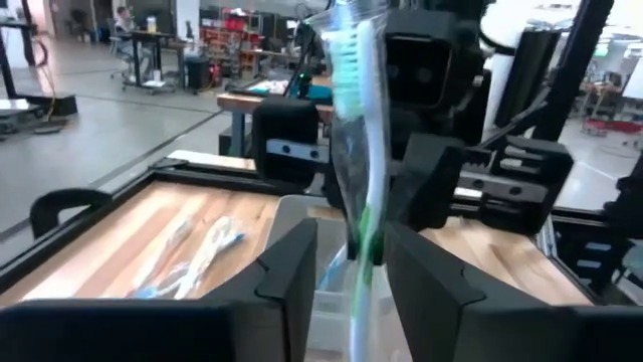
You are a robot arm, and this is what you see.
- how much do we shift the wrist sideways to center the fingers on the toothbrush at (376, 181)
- right 11 mm
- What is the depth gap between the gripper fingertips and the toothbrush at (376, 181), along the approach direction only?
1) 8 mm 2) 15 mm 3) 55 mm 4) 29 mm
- 4
